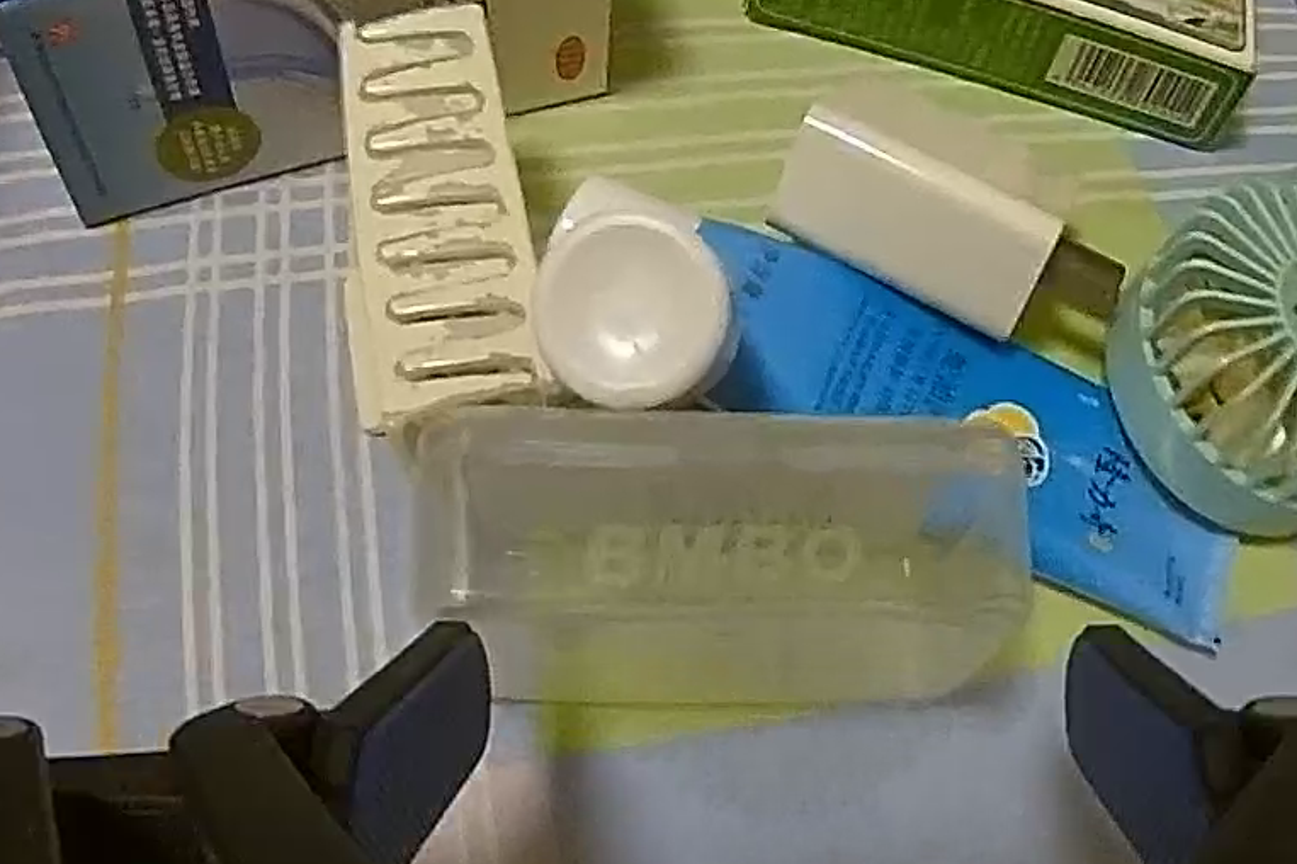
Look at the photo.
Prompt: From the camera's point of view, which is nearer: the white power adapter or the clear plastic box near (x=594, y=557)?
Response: The clear plastic box

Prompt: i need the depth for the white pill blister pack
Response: 19.2 centimeters

